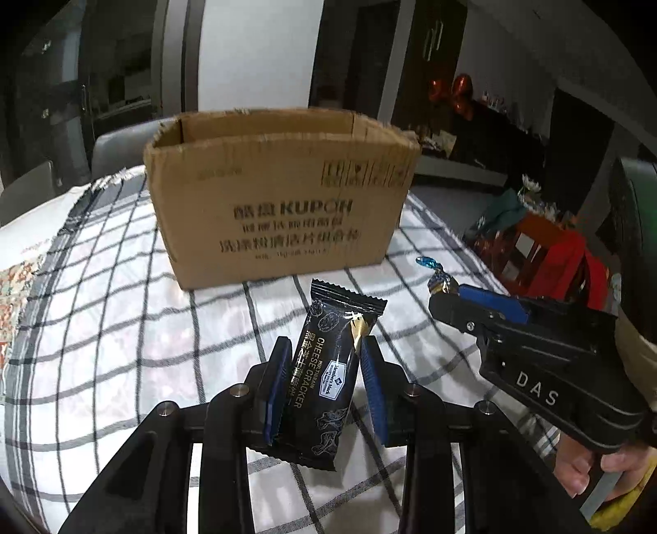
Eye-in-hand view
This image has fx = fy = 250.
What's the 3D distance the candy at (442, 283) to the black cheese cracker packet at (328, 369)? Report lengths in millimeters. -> 97 millimeters
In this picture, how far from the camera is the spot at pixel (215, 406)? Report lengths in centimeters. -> 6.7 centimeters
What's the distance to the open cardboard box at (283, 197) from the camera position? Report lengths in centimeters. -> 19.3 centimeters
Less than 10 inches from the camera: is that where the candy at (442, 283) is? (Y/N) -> Y
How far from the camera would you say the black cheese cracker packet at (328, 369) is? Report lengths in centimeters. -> 11.3 centimeters
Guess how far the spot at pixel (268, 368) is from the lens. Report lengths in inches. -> 3.6 inches
